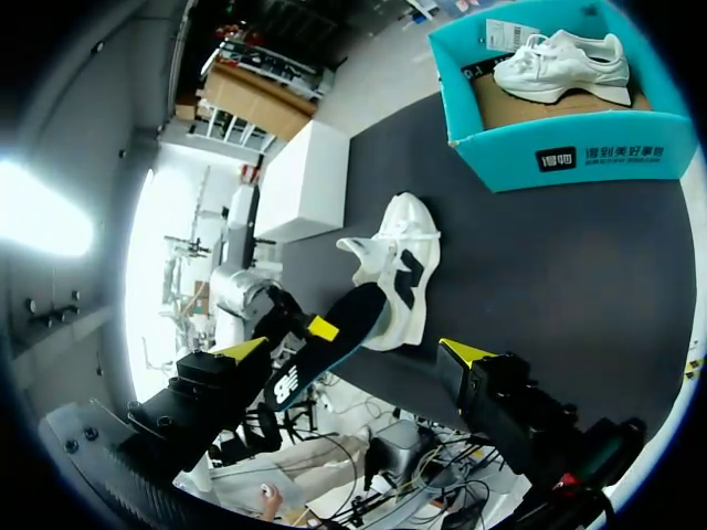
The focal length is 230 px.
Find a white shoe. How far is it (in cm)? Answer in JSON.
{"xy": [399, 258], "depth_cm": 37.2}
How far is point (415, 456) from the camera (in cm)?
81.6
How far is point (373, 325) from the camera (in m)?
0.318
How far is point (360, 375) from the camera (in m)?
0.505
